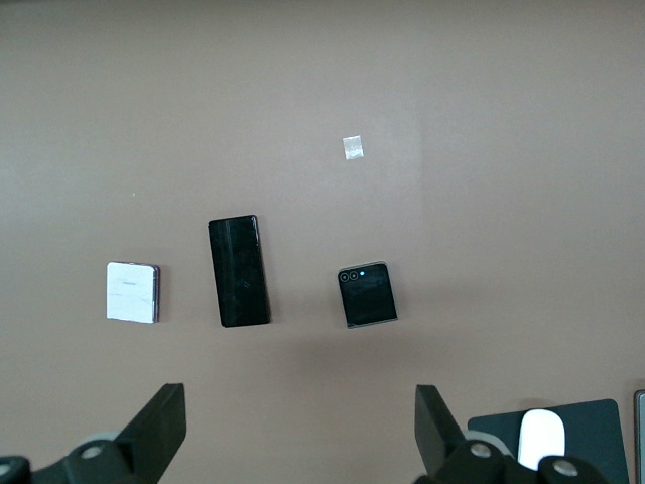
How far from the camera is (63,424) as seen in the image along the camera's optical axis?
612 mm

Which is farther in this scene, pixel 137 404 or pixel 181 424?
pixel 137 404

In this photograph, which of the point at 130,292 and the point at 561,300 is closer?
the point at 561,300

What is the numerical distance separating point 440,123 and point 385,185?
0.363 feet

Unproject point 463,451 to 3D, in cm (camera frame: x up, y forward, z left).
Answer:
(-5.5, 10.4, -3.7)

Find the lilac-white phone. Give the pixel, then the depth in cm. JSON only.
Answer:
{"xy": [134, 292], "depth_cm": 57.0}

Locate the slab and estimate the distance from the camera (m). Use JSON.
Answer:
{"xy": [239, 270], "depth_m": 0.560}

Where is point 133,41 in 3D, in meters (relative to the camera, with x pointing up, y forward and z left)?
(0.292, 0.552, 0.274)

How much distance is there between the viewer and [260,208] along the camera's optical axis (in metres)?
0.559

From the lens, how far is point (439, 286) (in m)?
0.547

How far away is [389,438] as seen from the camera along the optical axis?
22.43 inches

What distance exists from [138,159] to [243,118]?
0.167 metres

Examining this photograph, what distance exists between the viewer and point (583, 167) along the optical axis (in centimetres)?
51.8

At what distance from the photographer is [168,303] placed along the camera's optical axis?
1.913 ft

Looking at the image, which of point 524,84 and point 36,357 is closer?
point 524,84

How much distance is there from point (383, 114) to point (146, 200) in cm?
36.2

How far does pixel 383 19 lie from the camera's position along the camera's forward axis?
20.54 inches

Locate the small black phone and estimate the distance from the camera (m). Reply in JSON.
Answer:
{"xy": [368, 294], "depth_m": 0.548}

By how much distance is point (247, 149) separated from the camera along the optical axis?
55.3 cm

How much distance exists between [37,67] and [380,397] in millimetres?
695
